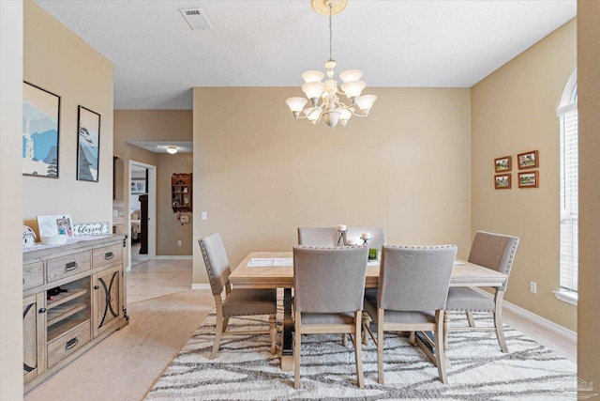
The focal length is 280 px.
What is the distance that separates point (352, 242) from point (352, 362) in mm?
943

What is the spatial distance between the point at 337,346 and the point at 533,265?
2332mm

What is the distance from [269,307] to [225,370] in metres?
0.54

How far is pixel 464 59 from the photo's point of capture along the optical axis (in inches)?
129

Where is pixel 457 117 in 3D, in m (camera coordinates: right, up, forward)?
(2.27, 1.19, 4.06)

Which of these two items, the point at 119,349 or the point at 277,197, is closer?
the point at 119,349

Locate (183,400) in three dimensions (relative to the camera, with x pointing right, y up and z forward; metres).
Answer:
(-0.73, -1.26, 1.77)

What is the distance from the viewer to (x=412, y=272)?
185 cm

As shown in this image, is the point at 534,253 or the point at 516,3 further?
the point at 534,253

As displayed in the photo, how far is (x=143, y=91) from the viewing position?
13.6ft

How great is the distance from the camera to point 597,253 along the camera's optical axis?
0.65 metres

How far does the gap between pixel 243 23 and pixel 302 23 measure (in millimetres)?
546

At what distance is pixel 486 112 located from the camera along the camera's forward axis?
12.3 ft

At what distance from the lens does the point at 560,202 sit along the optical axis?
272 centimetres

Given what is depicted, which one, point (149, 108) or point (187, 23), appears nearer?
point (187, 23)

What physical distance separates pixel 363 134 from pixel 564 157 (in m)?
2.19

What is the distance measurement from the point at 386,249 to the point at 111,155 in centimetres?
332

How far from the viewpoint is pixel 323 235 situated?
3090 millimetres

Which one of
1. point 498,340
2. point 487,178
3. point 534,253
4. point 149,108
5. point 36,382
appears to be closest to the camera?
point 36,382

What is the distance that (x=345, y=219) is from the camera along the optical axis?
4.04 meters

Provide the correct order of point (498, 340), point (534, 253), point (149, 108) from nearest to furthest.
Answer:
point (498, 340) < point (534, 253) < point (149, 108)

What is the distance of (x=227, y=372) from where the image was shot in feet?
6.75

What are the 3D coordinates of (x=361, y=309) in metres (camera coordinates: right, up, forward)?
(0.42, -0.74, 1.91)
